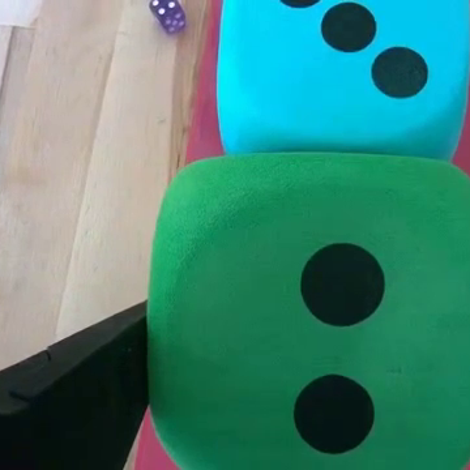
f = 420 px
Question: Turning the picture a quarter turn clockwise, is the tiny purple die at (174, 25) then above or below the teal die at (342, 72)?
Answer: above

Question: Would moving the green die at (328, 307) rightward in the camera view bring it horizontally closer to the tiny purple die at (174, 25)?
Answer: no

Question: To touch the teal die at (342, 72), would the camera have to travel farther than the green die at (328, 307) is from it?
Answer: yes

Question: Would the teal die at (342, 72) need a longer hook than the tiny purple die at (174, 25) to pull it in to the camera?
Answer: no

